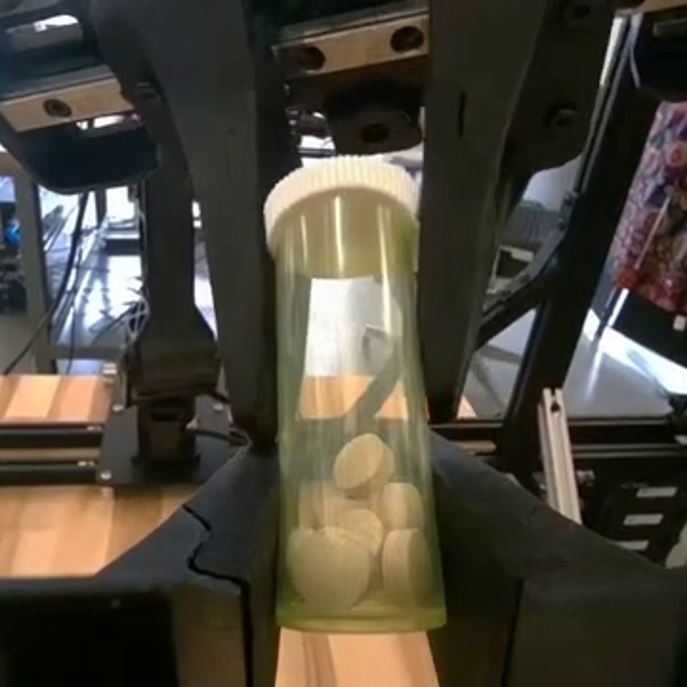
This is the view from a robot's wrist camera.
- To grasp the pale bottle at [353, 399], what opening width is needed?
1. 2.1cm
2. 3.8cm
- 1. 2.1cm
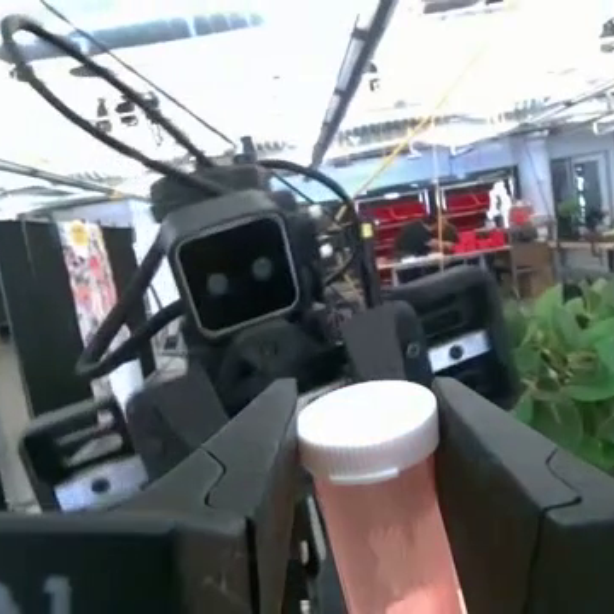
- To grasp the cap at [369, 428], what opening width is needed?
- 2.3cm
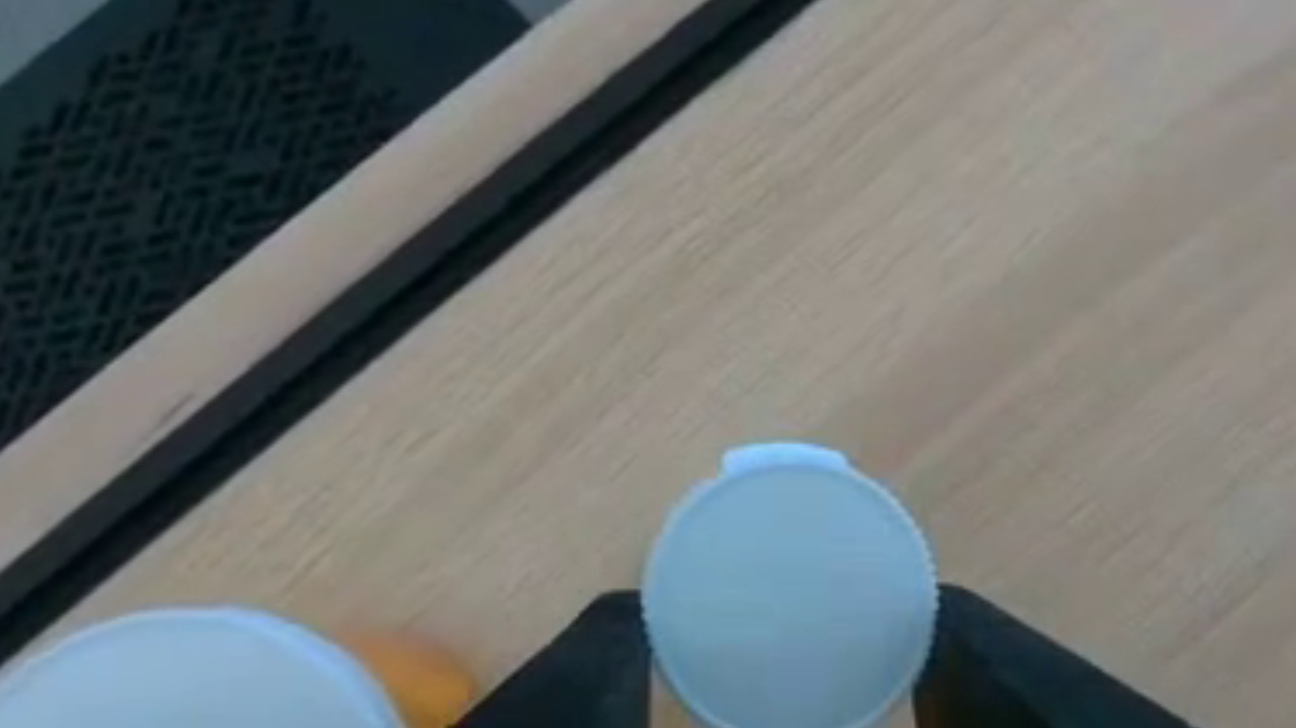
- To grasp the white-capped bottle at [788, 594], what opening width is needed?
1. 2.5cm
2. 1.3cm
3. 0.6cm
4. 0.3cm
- 1. 2.5cm
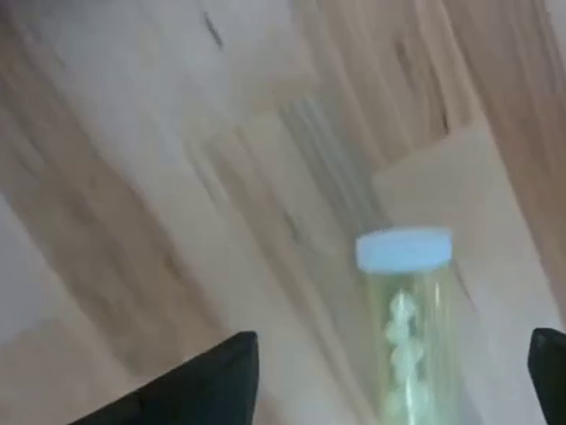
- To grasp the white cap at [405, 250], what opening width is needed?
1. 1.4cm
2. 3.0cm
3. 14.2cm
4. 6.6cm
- 1. 1.4cm
